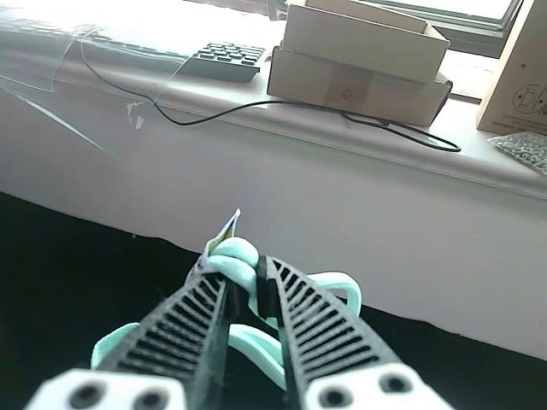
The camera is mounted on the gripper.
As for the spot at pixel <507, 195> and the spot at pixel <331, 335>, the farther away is the spot at pixel <507, 195>.
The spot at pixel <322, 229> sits 520 millimetres from the camera.
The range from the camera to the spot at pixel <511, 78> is 411 millimetres.
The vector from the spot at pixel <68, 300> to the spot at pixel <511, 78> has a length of 626 millimetres.
